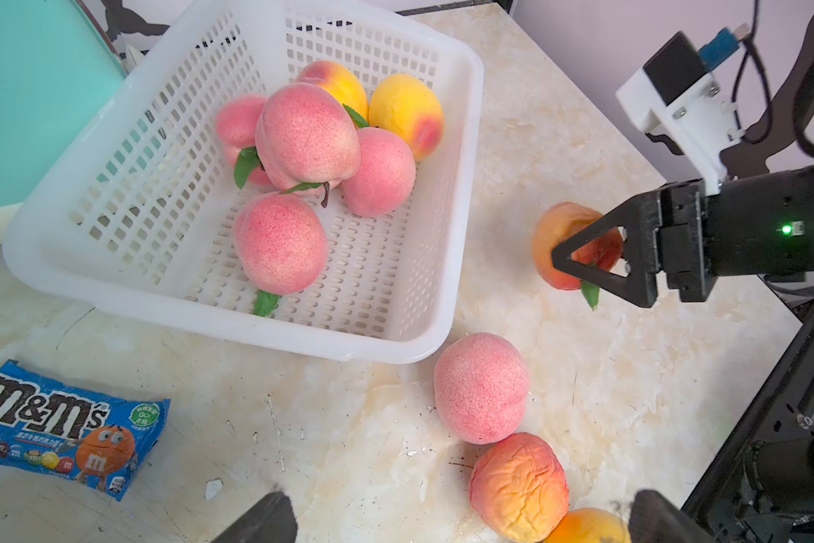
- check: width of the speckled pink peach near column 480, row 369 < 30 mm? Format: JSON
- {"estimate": false}
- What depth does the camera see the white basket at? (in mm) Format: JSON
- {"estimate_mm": 250}
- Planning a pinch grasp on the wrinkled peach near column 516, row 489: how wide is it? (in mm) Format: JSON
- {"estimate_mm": 68}
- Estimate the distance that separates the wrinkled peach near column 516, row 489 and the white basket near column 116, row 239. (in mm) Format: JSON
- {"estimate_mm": 323}
